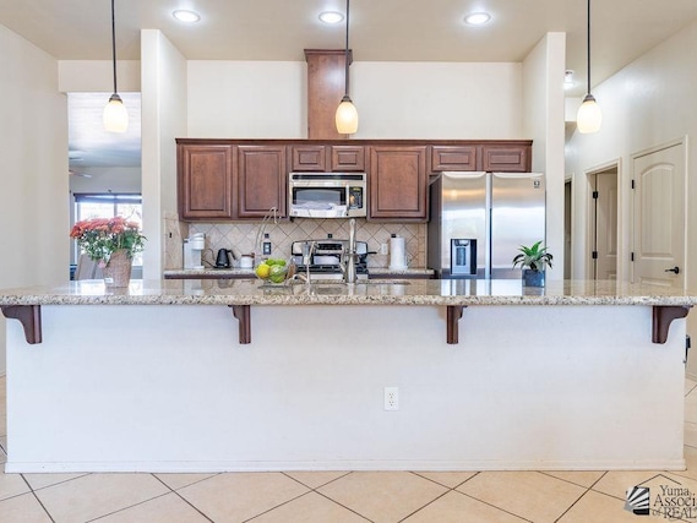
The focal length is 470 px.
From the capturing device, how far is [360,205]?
14.1 feet

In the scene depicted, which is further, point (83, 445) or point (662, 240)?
point (662, 240)

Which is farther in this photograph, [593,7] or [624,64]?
[624,64]

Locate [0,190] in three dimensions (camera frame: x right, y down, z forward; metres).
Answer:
(-2.82, -0.58, 3.84)

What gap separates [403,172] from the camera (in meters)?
4.33

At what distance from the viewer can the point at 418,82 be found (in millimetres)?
4685

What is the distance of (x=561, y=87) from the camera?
4.04 m

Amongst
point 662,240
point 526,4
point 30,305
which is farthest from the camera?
point 662,240

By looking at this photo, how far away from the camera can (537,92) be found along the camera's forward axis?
4.27 metres

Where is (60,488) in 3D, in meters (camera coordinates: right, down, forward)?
(-1.28, 1.01, 2.11)

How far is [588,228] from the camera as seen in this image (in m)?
5.47

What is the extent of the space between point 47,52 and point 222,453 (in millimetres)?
4157

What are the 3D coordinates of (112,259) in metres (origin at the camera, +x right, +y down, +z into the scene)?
(-1.16, -0.01, 2.32)

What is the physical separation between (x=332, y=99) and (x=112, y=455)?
3.37 m

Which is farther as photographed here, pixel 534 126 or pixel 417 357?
pixel 534 126

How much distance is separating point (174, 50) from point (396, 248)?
107 inches

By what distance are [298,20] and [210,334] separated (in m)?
2.74

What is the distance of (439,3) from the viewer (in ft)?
11.5

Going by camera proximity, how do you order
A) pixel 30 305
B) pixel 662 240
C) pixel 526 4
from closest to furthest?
pixel 30 305
pixel 526 4
pixel 662 240

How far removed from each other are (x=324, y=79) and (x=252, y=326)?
294 centimetres

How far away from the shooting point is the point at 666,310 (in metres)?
2.15

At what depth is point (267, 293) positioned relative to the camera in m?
2.01

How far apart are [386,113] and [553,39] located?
156 centimetres
